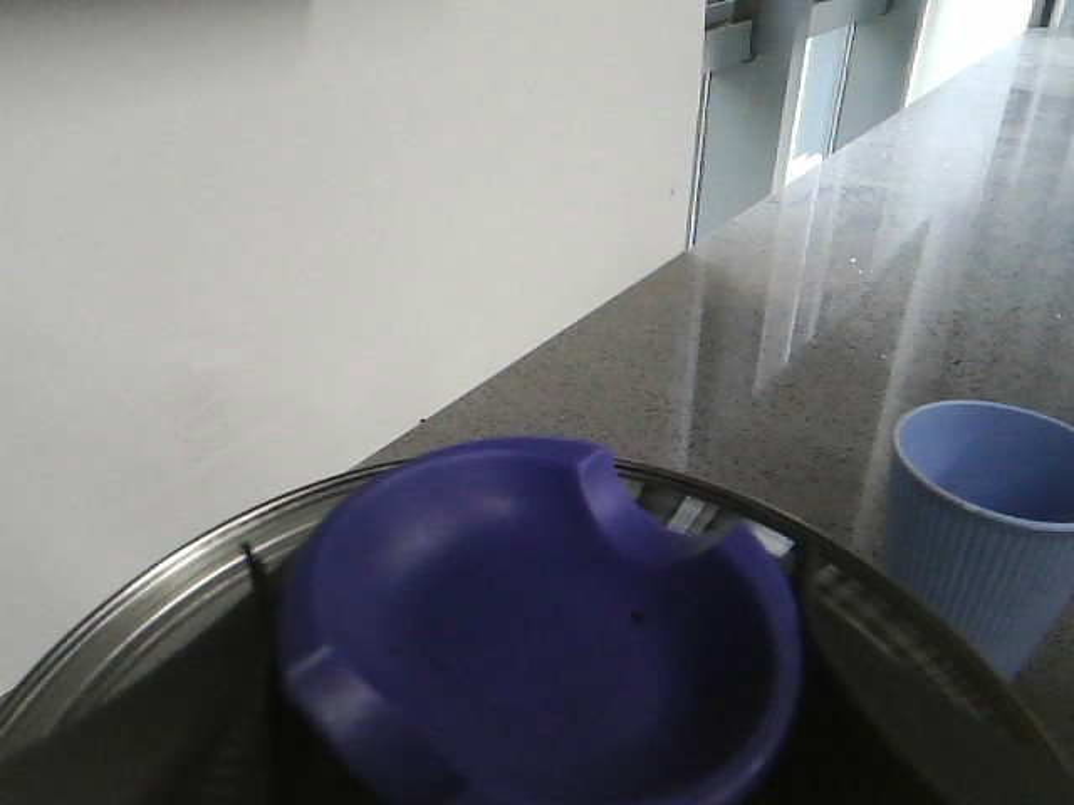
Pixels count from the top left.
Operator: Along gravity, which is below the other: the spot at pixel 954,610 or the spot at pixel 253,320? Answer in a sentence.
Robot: It's the spot at pixel 954,610.
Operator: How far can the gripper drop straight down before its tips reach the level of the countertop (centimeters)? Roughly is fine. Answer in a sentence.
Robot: The tips are 21 cm up.
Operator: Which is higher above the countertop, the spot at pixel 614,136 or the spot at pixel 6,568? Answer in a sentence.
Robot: The spot at pixel 614,136 is higher.
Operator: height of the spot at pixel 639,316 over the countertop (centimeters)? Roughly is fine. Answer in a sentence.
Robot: Its height is 0 cm.
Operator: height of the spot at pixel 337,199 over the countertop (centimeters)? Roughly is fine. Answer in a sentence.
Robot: It's 16 cm up.
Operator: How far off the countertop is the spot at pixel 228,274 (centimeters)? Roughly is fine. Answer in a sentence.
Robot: Its height is 14 cm.
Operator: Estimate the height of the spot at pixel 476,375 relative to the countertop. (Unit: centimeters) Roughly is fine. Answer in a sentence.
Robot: Its height is 0 cm.
